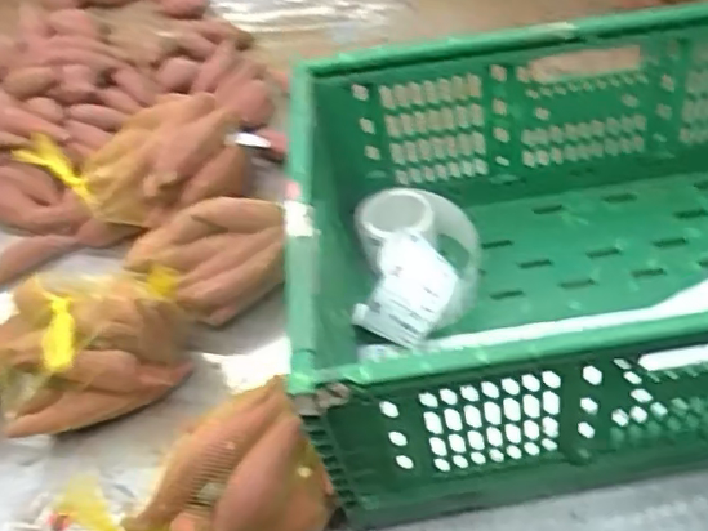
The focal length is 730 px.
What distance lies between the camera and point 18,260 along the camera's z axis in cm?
92.2

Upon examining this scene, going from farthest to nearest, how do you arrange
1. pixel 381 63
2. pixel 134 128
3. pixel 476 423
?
pixel 134 128 > pixel 381 63 > pixel 476 423

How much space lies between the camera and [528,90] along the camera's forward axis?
2.334 ft

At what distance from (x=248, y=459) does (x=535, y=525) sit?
0.237 metres

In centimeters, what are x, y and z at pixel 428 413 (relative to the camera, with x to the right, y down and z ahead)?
(5.4, 10.3, 50.6)

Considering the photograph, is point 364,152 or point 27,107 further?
point 27,107

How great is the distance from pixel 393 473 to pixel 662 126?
47.3 centimetres

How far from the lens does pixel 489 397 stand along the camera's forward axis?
1.611ft

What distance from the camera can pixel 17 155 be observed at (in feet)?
3.062

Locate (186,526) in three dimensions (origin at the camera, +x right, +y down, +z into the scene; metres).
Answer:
(-0.121, 0.197, 0.569)

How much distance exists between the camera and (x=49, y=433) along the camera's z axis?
28.19 inches

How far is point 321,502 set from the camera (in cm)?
57.2

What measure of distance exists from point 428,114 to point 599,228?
220 millimetres

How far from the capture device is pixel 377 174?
0.788m

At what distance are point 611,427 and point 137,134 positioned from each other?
640 millimetres

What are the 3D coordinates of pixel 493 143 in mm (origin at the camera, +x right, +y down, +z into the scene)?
(149, -127, 763)

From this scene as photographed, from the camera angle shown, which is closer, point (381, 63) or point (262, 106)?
point (381, 63)

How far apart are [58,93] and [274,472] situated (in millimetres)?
638

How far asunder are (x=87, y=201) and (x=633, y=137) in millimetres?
603

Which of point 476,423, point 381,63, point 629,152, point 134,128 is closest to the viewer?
point 476,423

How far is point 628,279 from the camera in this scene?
725 mm

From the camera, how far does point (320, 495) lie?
57.1 centimetres

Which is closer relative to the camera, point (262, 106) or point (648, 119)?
point (648, 119)
